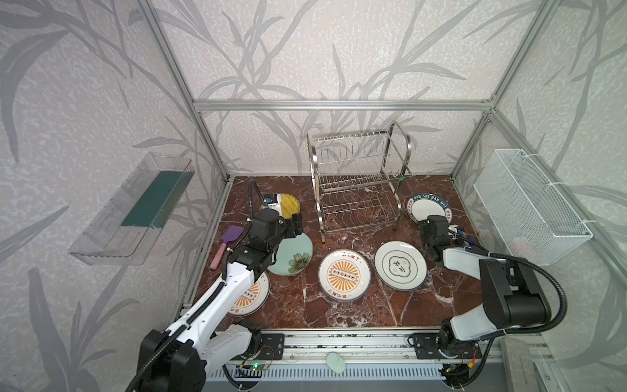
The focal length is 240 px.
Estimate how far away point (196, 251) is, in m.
1.02
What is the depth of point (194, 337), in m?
0.41
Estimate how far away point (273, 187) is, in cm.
120.2
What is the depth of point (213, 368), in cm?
50.8
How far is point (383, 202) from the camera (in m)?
1.10
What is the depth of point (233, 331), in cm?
61.3
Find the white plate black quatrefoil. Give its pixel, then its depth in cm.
(401, 266), 92.8 cm
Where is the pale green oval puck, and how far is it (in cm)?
(333, 359), 71.4 cm
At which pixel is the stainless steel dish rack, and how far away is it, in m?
(356, 184), 0.762 m
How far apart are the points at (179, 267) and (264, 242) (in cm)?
54.1
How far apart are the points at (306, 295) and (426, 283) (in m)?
0.44
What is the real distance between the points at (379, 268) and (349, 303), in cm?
17.1
